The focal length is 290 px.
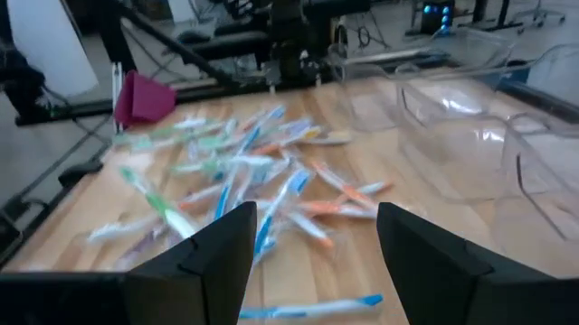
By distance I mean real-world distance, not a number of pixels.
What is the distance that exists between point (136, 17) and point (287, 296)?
60.9 cm

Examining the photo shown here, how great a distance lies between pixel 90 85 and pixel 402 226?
166.63 inches

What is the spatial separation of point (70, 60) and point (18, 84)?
133.82 inches

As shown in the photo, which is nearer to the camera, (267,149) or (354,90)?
(267,149)

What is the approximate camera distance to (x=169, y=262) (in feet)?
0.204

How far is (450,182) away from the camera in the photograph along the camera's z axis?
341mm

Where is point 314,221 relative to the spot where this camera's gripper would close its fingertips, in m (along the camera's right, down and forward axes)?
(0.015, 0.041, 0.198)

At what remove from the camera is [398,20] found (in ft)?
16.214

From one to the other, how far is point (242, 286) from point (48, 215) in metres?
0.414

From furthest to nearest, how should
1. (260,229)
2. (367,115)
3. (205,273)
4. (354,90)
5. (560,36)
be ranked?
(560,36) > (354,90) > (367,115) > (260,229) > (205,273)

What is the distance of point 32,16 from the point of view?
294.4 cm

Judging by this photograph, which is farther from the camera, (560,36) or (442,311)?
(560,36)

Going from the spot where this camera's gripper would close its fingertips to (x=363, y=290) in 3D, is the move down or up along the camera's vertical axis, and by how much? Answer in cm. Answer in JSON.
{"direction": "down", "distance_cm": 8.5}

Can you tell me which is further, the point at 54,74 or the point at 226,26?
the point at 54,74

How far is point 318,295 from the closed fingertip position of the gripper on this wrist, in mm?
159

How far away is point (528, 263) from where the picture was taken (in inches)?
9.55

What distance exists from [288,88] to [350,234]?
1.513ft

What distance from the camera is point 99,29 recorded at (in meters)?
0.581

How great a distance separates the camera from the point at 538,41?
12.353 ft

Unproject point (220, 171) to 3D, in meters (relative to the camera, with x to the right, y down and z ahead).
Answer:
(-0.090, 0.009, 0.382)

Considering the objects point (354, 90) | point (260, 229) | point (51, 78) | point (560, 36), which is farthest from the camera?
point (560, 36)

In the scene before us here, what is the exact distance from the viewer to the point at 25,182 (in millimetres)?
1959

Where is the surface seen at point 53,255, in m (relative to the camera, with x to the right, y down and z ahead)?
(-0.253, 0.098, 0.313)

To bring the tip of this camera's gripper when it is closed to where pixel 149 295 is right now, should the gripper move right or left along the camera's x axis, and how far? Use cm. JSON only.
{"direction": "left", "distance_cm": 3.0}

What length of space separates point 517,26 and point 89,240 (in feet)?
19.082

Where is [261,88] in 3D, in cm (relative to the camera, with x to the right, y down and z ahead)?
(-6.5, -17.6, 68.4)

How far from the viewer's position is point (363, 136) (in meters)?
0.456
